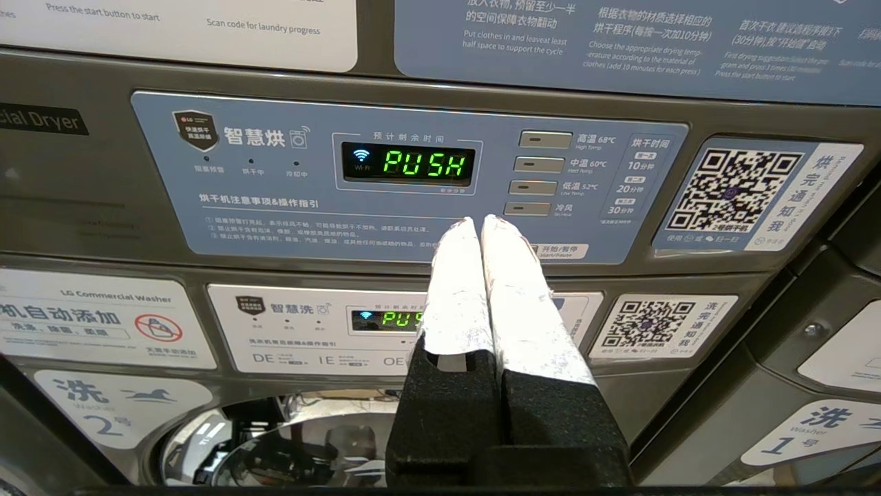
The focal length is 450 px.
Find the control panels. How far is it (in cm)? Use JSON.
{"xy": [405, 179], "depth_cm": 24.5}
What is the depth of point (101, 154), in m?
0.23
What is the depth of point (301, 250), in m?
0.28
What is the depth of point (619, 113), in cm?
23.1
